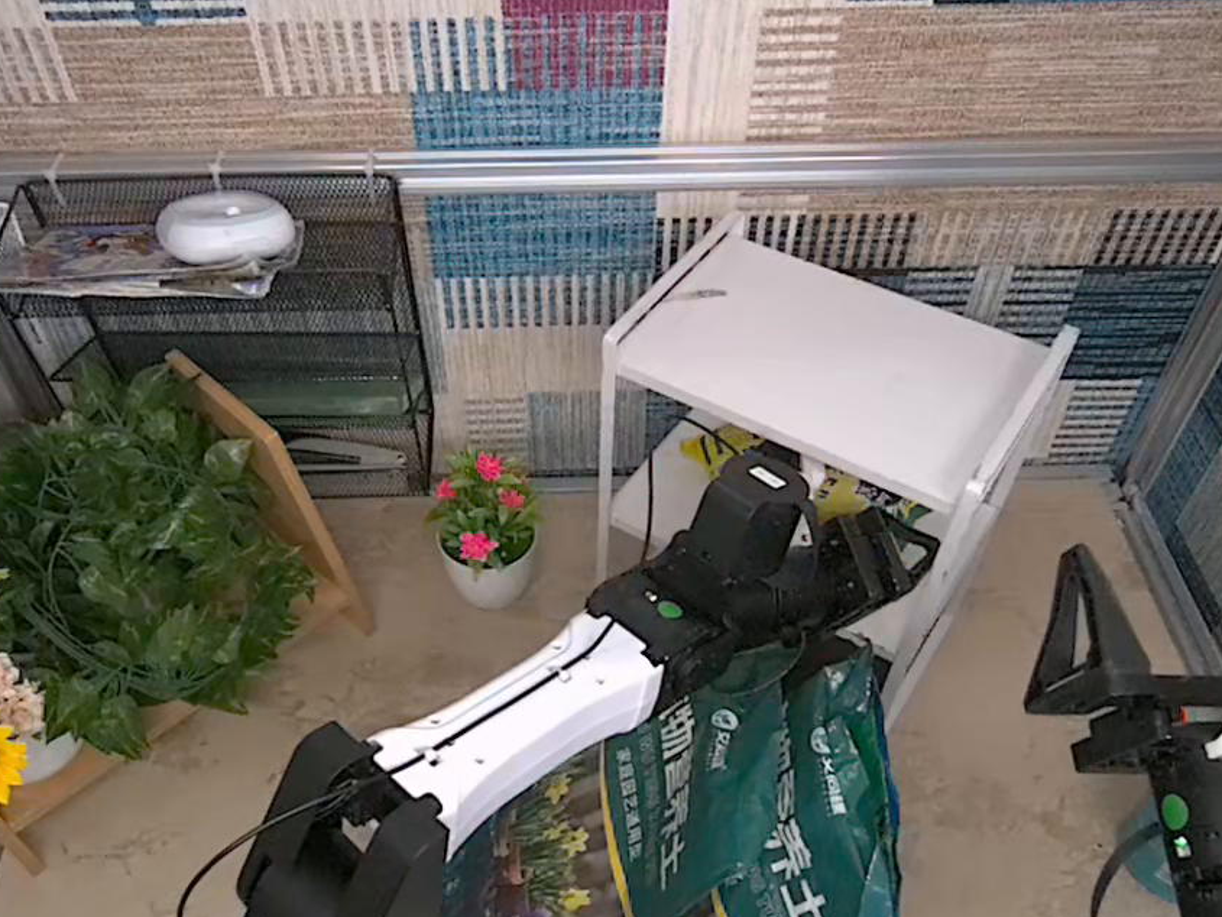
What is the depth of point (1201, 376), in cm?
113.7
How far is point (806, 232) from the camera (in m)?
1.04
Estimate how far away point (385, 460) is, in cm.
111.3
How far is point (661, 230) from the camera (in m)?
1.03
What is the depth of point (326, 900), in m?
0.55
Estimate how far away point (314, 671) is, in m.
1.08
